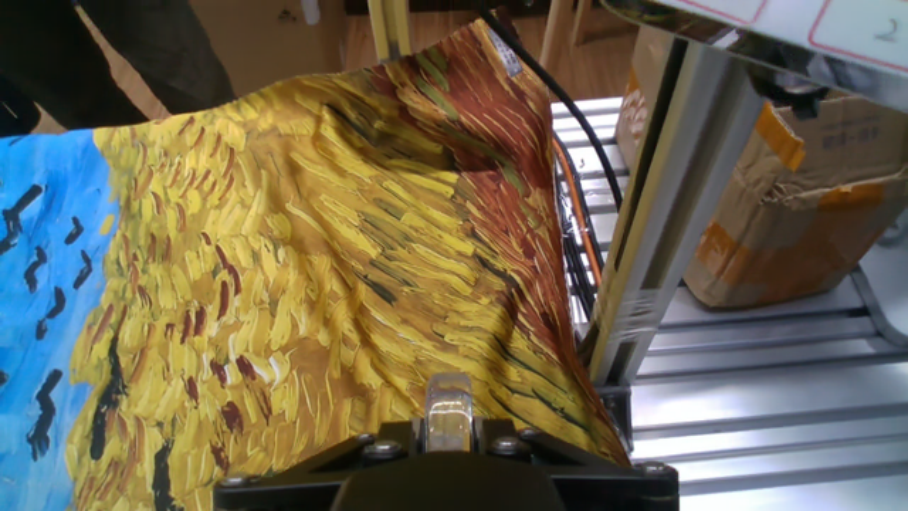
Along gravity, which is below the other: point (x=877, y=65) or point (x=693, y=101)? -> Point (x=693, y=101).
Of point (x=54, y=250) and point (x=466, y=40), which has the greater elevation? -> Point (x=466, y=40).
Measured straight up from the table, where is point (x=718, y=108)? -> 12 inches.
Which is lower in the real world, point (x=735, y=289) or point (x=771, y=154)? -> Point (x=735, y=289).
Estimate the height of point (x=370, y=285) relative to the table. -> 0 inches.
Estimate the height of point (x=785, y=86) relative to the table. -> 13 inches.
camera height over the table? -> 18 inches.
